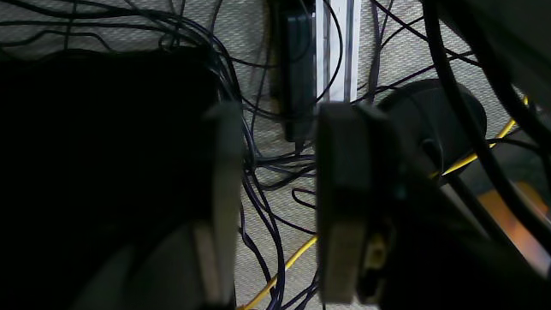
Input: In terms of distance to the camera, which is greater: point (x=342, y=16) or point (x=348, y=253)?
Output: Point (x=342, y=16)
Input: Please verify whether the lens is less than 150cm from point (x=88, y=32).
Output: Yes
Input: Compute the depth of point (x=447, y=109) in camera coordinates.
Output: Approx. 74.4cm
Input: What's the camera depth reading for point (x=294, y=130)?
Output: Approx. 69.7cm
